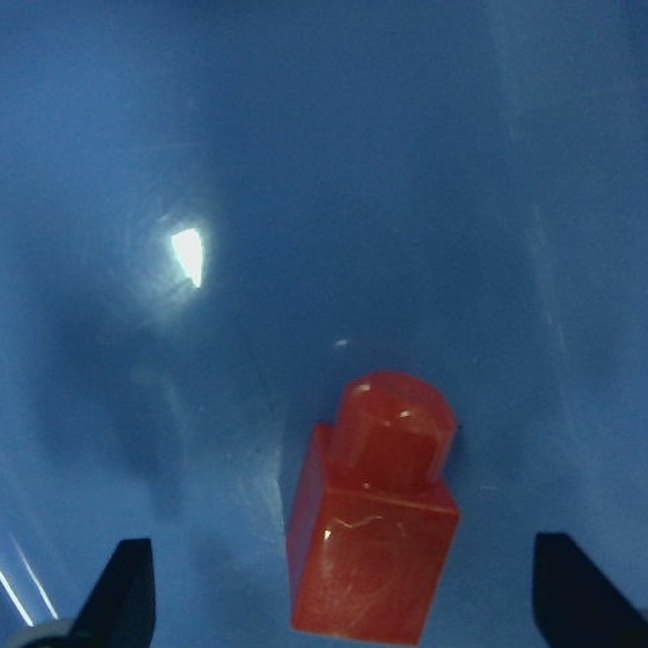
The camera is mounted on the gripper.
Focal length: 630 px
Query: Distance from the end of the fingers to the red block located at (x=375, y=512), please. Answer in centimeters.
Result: 3.1 centimeters.
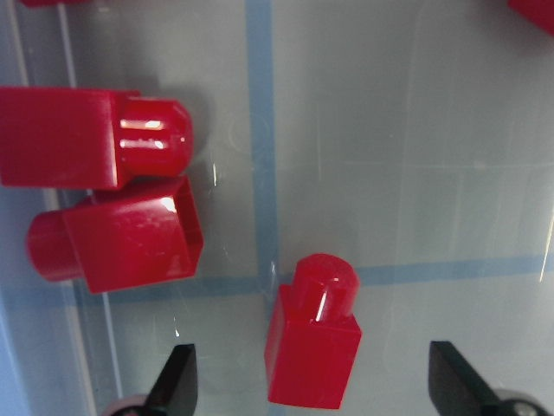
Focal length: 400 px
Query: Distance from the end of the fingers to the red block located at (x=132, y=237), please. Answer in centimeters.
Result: 8.3 centimeters.
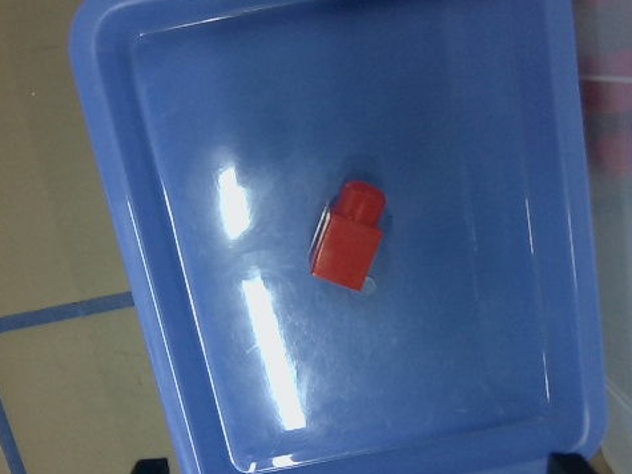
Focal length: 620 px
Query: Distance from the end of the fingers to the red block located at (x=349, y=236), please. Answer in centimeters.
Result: 19.2 centimeters.
